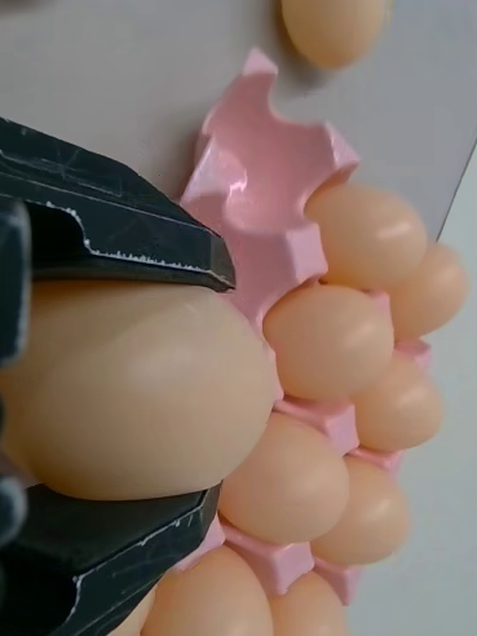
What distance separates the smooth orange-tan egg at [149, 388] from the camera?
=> The smooth orange-tan egg at [149, 388] appears at a camera distance of 71 mm.
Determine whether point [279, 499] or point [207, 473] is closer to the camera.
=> From the camera's viewpoint, the closer of point [279, 499] and point [207, 473] is point [207, 473].
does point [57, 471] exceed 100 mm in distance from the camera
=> no
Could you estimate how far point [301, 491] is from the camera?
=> From the viewpoint of this photo, point [301, 491] is 156 mm away.
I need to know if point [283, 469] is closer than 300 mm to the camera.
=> yes
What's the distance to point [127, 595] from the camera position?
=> Point [127, 595] is at a depth of 66 mm.
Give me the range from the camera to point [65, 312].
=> The estimated depth of point [65, 312] from the camera is 72 mm.
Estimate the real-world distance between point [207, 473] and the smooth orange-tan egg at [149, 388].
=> The smooth orange-tan egg at [149, 388] lies at a distance from point [207, 473] of about 19 mm.
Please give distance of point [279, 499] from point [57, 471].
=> The distance from point [279, 499] to point [57, 471] is 96 mm.
